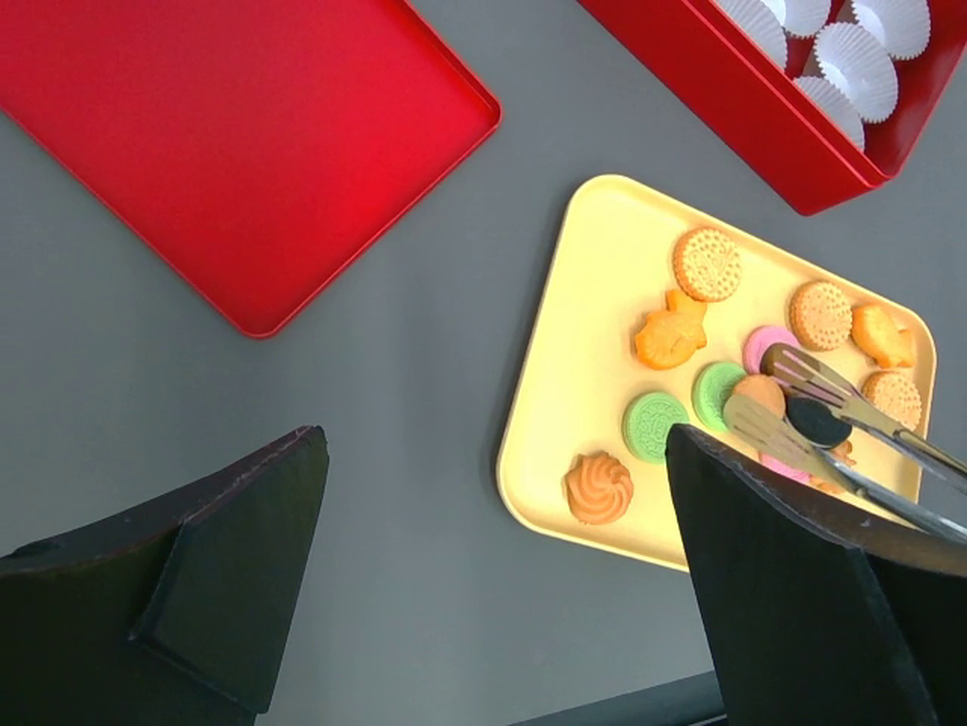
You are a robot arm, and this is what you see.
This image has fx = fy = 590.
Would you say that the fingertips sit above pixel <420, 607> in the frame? yes
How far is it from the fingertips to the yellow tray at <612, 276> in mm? 242
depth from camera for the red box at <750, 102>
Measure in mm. 362
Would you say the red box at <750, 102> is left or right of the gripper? right
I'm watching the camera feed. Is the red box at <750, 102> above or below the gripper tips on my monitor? above
